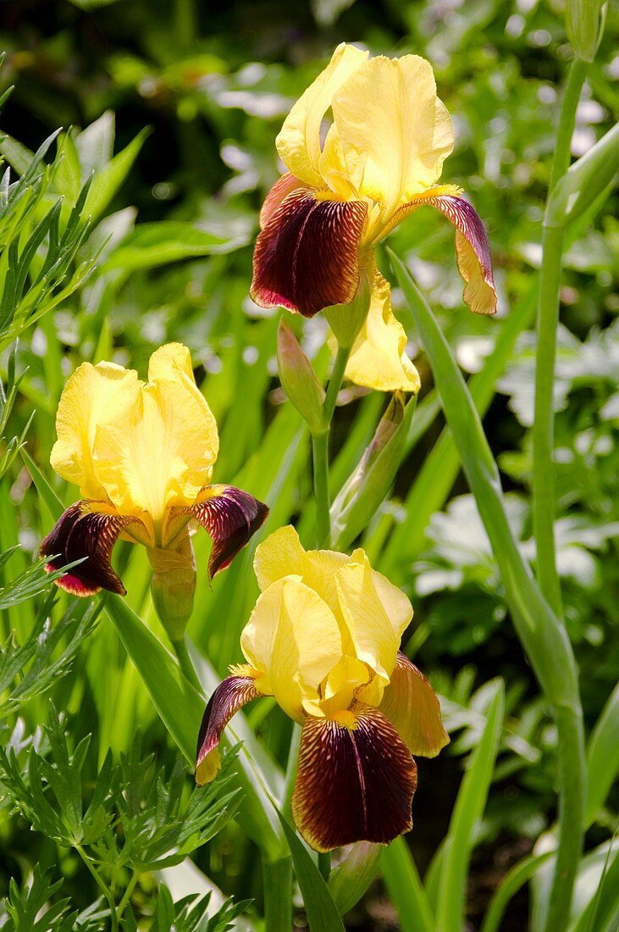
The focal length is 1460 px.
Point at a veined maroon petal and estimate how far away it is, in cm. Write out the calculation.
Location: (352, 781)
Edges: (340, 845), (365, 707)
Span in the image = sqrt((365 - 340)^2 + (845 - 707)^2) = 140 px
True span ≈ 4.8 cm
Depth = focal length * true span / span in the image = 1460 * 4.8 / 140 = 50.1 cm
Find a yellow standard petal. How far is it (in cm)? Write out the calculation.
Location: (157, 446)
Edges: (137, 513), (184, 347)
Span in the image = sqrt((184 - 137)^2 + (513 - 347)^2) = 173 px
True span ≈ 6.4 cm
Depth = focal length * true span / span in the image = 1460 * 6.4 / 173 = 54.0 cm
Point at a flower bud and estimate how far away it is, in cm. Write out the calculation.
Location: (372, 474)
Edges: (338, 548), (411, 399)
Span in the image = sqrt((411 - 338)^2 + (548 - 399)^2) = 166 px
True span ≈ 6.8 cm
Depth = focal length * true span / span in the image = 1460 * 6.8 / 166 = 59.8 cm
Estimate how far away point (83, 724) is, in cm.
74.1
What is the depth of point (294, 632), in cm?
50.2
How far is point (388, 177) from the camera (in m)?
0.56
